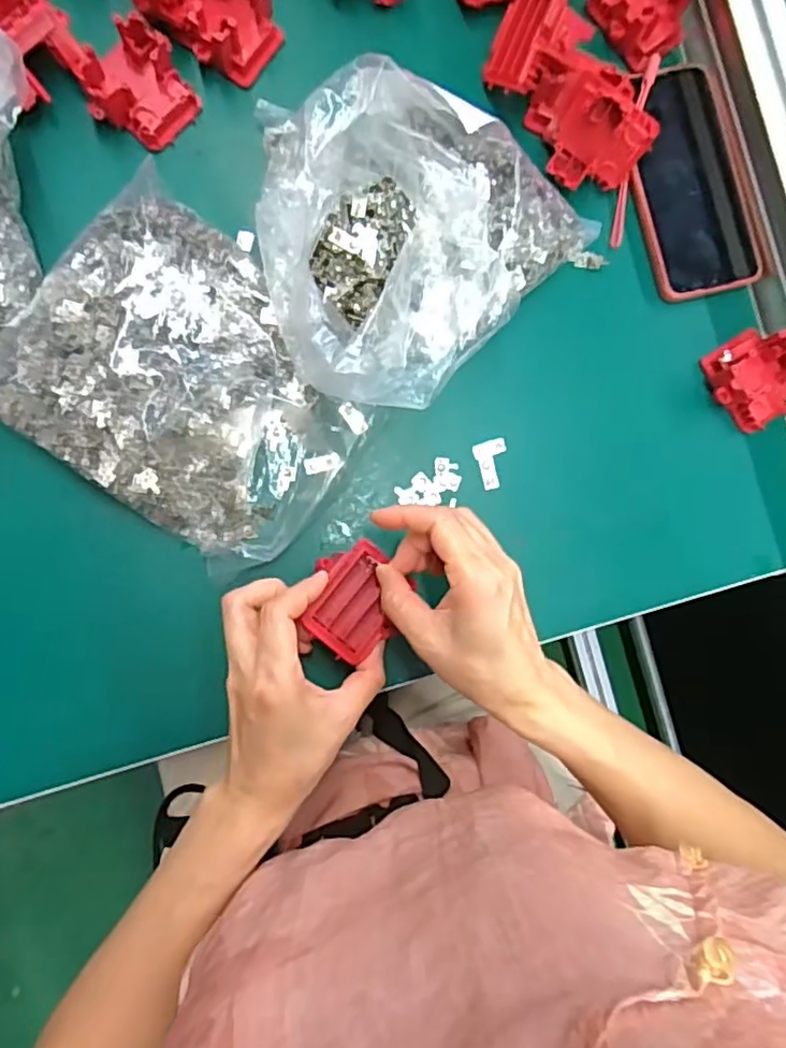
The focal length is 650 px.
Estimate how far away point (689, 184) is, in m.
0.464
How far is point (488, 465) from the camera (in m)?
0.447
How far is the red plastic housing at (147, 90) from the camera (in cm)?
42.3
